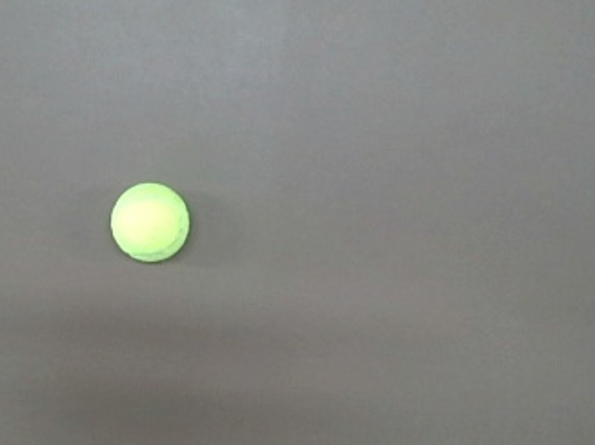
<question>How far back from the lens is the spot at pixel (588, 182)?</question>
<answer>About 65.9 centimeters.</answer>
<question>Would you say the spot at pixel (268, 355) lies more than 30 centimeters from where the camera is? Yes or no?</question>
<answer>yes</answer>
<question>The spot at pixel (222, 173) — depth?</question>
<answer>It's roughly 61.8 centimeters from the lens.</answer>
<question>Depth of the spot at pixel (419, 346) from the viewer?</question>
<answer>It's roughly 65.8 centimeters from the lens.</answer>
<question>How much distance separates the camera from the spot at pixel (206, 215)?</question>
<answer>62.1 centimeters.</answer>
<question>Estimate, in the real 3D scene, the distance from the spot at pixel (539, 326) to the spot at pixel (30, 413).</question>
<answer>They're about 47.1 centimeters apart.</answer>
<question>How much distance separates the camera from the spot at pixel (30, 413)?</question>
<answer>Its depth is about 62.1 centimeters.</answer>
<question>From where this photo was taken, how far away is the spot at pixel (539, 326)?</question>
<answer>The depth is 67.0 centimeters.</answer>
